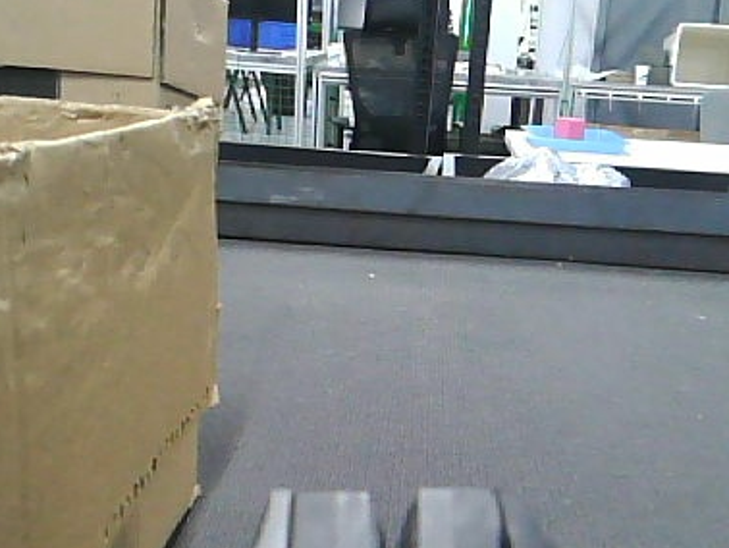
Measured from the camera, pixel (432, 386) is 26 in away.
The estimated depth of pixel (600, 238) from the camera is 41 in.
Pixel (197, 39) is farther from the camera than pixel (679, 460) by 21 in.
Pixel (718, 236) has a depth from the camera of 40 in.
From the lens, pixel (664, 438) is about 23 in away.
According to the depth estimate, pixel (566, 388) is 26 in from the camera.
